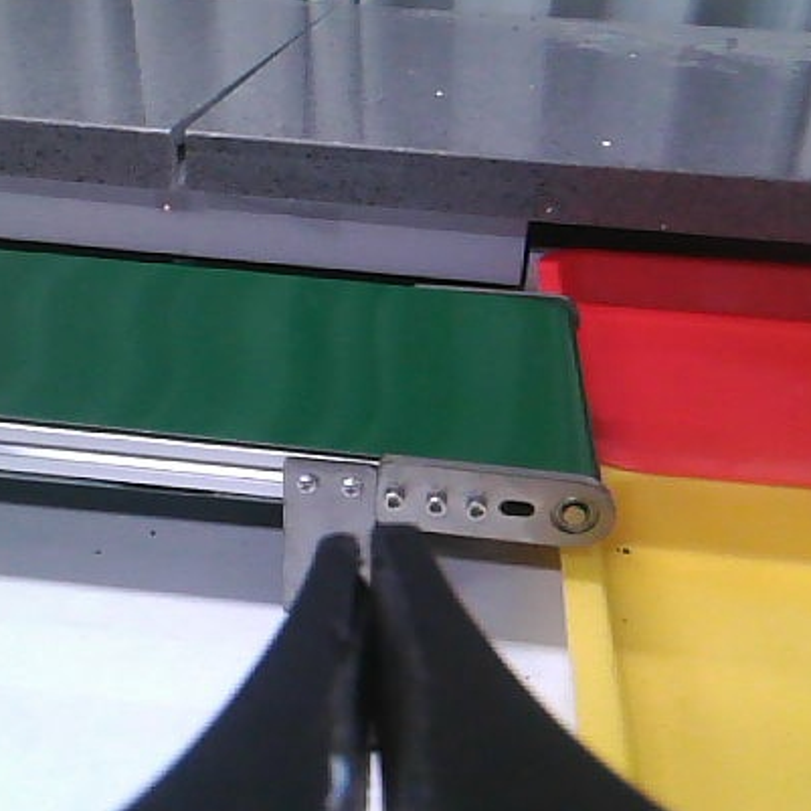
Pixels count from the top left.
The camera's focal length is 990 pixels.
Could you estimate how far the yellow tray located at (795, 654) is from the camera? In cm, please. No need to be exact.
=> 36 cm
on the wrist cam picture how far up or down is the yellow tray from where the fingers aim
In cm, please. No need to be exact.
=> 16 cm down
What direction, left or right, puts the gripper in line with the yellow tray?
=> right
